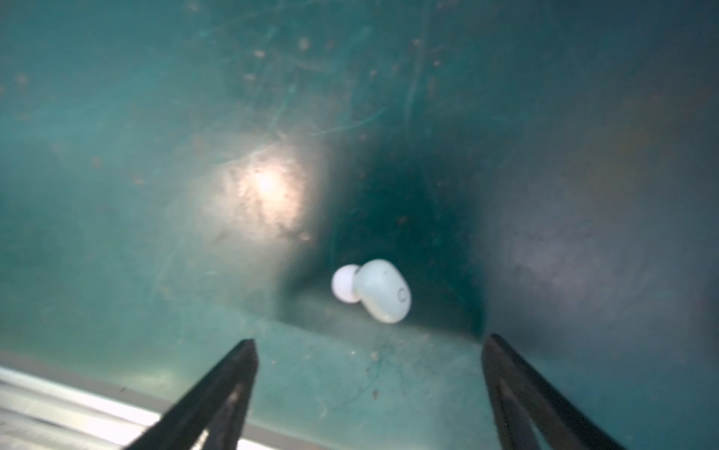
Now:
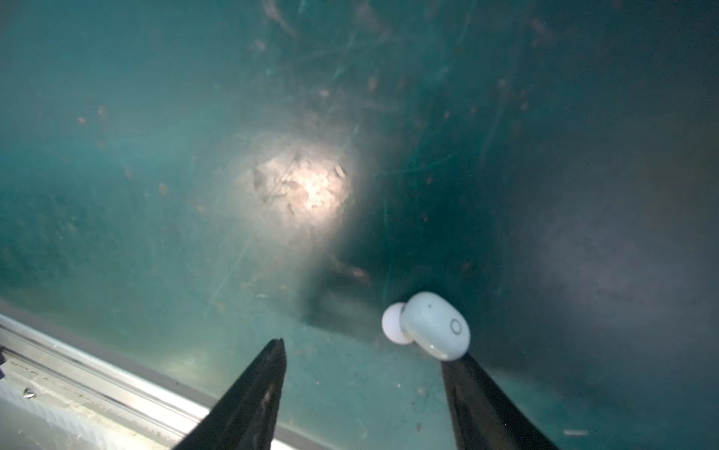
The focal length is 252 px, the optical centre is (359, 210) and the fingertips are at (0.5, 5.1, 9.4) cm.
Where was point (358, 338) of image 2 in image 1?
[310, 308]
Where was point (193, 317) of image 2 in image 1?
[136, 307]
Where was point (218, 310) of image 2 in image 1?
[163, 295]
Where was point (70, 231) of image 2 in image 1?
out of view
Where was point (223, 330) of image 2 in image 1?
[170, 317]
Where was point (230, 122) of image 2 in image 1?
[166, 87]
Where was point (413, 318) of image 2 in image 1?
[366, 284]
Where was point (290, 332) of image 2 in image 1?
[241, 310]
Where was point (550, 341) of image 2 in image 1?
[482, 288]
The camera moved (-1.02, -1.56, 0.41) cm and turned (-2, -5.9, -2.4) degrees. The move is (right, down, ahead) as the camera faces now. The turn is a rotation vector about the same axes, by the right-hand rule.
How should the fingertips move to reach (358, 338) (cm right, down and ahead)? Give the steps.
Match in image 1: (310, 308)
Lens distortion: small
With the camera's turn undone = (310, 308) rotated by (2, 5.9, 2.4) degrees = (333, 295)
Shift in y = 295 - 338 = -43 px
Pixels from centre = 295 - 210 = 85 px
Depth = (focal length * move down - pixels from centre * move ahead) / shift = (252 * (-1.56) - 85 * 0.41) / (-43) = (-393.12 - 34.85) / (-43) = -427.97 / (-43) = 10.0 cm
Right of the camera ≈ -0.1 cm
Down from the camera ≈ 4.7 cm
From the fingertips = (right, down, depth) - fingertips = (-0.1, 4.7, 10.0) - (0.5, 5.1, 9.4) = (-0.6, -0.4, 0.6) cm
Between the fingers? maybe
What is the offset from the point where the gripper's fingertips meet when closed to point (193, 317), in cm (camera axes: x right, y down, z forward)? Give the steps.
Match in image 1: (136, 307)
Lens distortion: small
With the camera's turn undone = (136, 307) rotated by (2, 5.9, 2.4) degrees = (177, 282)
Shift in y = 282 - 317 = -35 px
Pixels from centre = 282 - 210 = 72 px
Depth = (focal length * move down - pixels from centre * move ahead) / shift = (252 * (-1.56) - 72 * 0.41) / (-35) = (-393.12 - 29.52) / (-35) = -422.64 / (-35) = 12.1 cm
Right of the camera ≈ -8.0 cm
Down from the camera ≈ 4.8 cm
From the fingertips = (right, down, depth) - fingertips = (-8.0, 4.8, 12.1) - (0.5, 5.1, 9.4) = (-8.5, -0.3, 2.7) cm
Between the fingers? no
